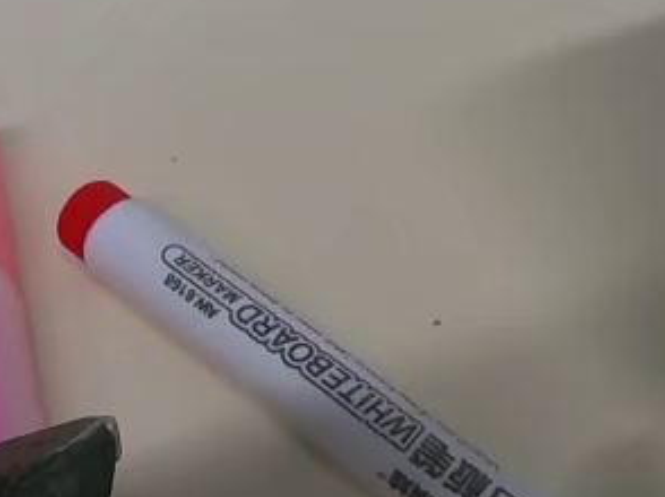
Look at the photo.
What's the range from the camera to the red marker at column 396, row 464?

about 11.6 centimetres

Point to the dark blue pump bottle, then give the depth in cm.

dark blue pump bottle not visible

